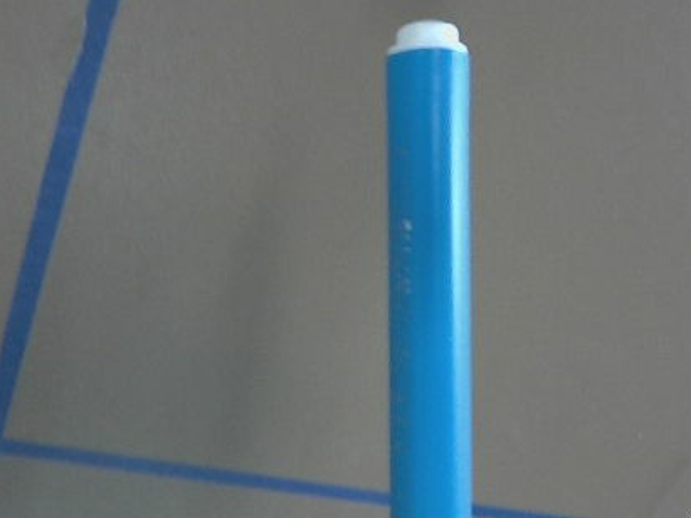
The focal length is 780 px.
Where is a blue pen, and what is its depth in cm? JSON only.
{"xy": [426, 59], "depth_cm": 13.0}
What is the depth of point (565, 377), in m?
0.41
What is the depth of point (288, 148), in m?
0.32
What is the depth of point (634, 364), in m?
0.41
